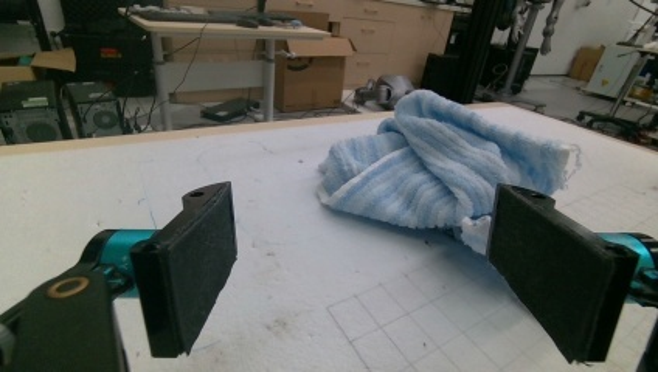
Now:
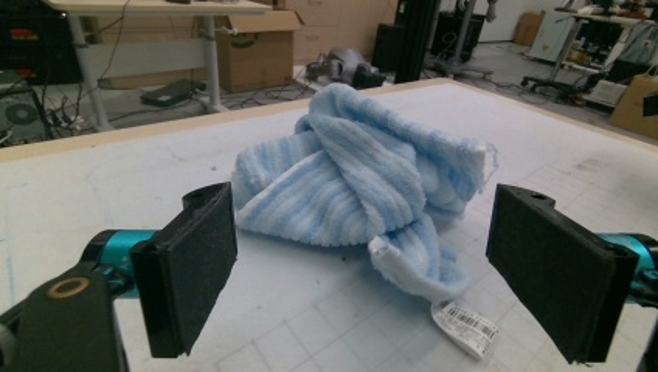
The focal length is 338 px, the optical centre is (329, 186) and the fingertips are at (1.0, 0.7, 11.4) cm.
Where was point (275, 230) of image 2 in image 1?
[367, 210]
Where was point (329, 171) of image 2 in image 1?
[414, 165]
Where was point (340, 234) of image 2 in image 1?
[429, 216]
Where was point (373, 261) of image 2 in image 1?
[463, 237]
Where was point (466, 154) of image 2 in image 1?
[550, 151]
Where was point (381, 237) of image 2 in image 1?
[470, 218]
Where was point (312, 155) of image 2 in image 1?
[398, 151]
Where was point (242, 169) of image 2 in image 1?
[336, 158]
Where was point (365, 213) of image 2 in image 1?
[455, 197]
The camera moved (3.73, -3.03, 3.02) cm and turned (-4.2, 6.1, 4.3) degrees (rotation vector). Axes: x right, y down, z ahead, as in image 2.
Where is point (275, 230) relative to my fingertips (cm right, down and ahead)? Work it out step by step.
Match in image 1: (367, 210)
Lens distortion: small
Without the rotation = (367, 210) rotated by (4.2, -6.1, -4.3) degrees = (332, 184)
Parallax in x = 332 − 275 = 57 px
Pixels from centre = 332 − 329 = 3 px
Depth = (focal length × move right − pixels from centre × move ahead) ÷ parallax = (338 × 3.73 − 3 × 3.02) ÷ 57 = (1260.74 − 9.06) ÷ 57 = 1251.68 ÷ 57 = 22.0 cm
Right of the camera = (x − centre x) × depth ÷ focal length = (275 − 329) × 22.0 ÷ 338 = -3.5 cm
Down from the camera = (y − centre y) × depth ÷ focal length = (230 − 186) × 22.0 ÷ 338 = 2.9 cm
From the fingertips = (right, down, depth) − fingertips = (-3.5, 2.9, 22.0) − (1.0, 0.7, 11.4) = (-4.5, 2.2, 10.6) cm
Between the fingers? no
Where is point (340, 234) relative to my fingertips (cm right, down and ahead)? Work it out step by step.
Match in image 1: (429, 216)
Lens distortion: small
Without the rotation = (429, 216) rotated by (4.2, -6.1, -4.3) degrees = (392, 185)
Parallax in x = 392 − 340 = 52 px
Pixels from centre = 392 − 329 = 63 px
Depth = (focal length × move right − pixels from centre × move ahead) ÷ parallax = (338 × 3.73 − 63 × 3.02) ÷ 52 = (1260.74 − 190.26) ÷ 52 = 1070.48 ÷ 52 = 20.6 cm
Right of the camera = (x − centre x) × depth ÷ focal length = (340 − 329) × 20.6 ÷ 338 = 0.7 cm
Down from the camera = (y − centre y) × depth ÷ focal length = (234 − 186) × 20.6 ÷ 338 = 2.9 cm
From the fingertips = (right, down, depth) − fingertips = (0.7, 2.9, 20.6) − (1.0, 0.7, 11.4) = (-0.3, 2.2, 9.2) cm
Between the fingers? no
